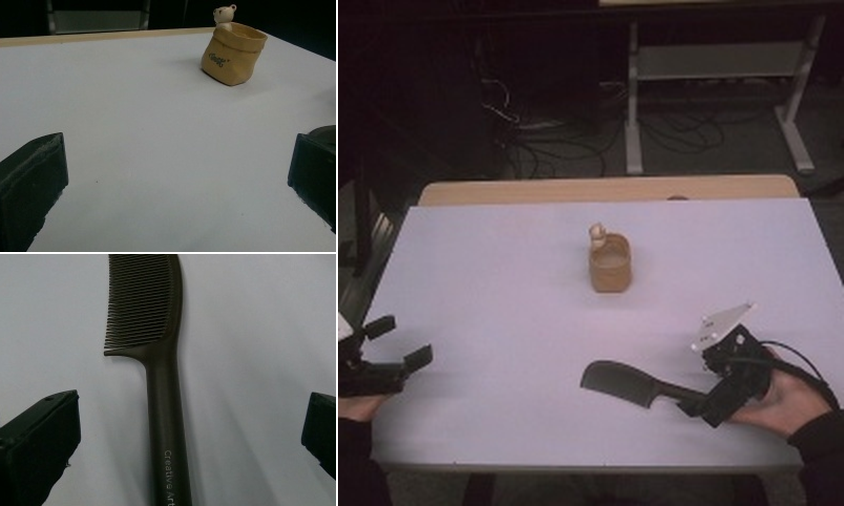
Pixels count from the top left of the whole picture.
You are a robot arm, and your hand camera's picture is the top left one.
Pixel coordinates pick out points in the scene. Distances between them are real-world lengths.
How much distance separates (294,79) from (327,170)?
16.78 inches

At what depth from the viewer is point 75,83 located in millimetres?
292

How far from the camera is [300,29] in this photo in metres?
1.193

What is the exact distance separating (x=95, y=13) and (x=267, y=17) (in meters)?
1.145

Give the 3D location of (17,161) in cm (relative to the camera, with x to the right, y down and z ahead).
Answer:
(-4.2, 1.0, 6.1)

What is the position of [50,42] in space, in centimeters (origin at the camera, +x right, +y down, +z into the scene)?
(-20.4, -14.6, 38.4)

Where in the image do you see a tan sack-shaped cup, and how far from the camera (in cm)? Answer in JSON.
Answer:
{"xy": [233, 56], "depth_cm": 33.7}

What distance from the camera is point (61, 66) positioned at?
1.050 feet

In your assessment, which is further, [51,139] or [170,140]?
[170,140]

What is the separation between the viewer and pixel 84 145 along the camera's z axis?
212 mm

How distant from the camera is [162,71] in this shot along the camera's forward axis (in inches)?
14.33

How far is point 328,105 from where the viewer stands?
38.1 cm

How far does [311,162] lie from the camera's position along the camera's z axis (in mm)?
81

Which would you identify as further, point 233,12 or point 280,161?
point 233,12

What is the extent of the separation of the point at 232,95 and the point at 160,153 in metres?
0.174

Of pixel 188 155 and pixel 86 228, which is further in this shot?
pixel 188 155

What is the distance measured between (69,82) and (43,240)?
20.5cm

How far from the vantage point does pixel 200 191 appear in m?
0.197
